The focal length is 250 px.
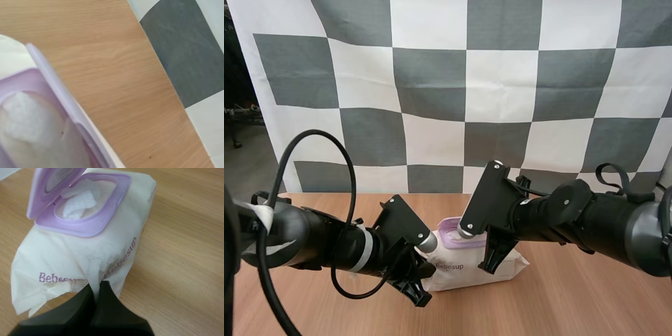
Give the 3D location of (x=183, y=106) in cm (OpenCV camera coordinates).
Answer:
(10.5, 3.3, 35.7)

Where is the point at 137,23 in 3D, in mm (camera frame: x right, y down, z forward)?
(39, -91, 384)

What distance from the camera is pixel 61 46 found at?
29.0 cm

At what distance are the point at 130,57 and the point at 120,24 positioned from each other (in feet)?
0.175

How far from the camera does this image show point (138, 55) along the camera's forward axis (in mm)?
351

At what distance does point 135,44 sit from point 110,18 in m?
0.051

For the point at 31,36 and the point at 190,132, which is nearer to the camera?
the point at 31,36

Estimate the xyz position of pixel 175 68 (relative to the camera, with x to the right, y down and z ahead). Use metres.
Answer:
(0.093, -0.022, 0.361)

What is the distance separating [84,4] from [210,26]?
16.6 cm

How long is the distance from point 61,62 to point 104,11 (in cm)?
11.6

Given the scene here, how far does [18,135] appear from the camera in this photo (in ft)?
0.465

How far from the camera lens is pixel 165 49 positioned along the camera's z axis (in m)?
0.367

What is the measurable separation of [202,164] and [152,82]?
0.432ft

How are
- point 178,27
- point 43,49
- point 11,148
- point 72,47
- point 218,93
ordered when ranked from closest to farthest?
point 11,148 → point 43,49 → point 72,47 → point 218,93 → point 178,27

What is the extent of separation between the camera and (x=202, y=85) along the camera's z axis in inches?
13.21

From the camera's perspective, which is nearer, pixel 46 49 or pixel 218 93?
pixel 46 49

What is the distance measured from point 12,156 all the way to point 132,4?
317mm

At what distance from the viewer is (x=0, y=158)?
0.442ft

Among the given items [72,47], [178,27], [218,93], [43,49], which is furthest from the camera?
[178,27]

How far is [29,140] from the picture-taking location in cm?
14.3

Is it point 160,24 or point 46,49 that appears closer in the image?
point 46,49

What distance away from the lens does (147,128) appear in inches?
11.83

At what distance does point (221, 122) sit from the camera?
323 mm
